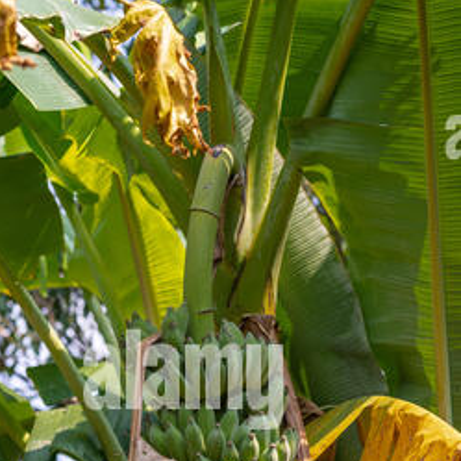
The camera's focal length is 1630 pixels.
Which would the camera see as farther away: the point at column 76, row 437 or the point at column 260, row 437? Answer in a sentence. The point at column 76, row 437 is the farther one.
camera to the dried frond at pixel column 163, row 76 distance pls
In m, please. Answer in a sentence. It's 3.44m away.
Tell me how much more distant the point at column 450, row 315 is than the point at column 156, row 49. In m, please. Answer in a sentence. The point at column 450, row 315 is farther by 0.57m.
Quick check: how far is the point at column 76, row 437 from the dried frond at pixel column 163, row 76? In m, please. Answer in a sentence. My estimate is 1.16m.
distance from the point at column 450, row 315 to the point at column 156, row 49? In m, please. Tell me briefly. Best guess: 1.06m.
